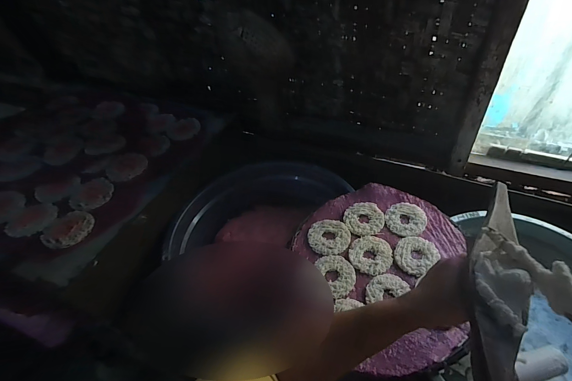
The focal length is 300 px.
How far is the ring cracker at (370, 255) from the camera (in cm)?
56.1
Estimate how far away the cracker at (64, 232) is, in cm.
54.1
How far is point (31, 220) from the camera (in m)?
0.542
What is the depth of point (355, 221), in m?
0.616
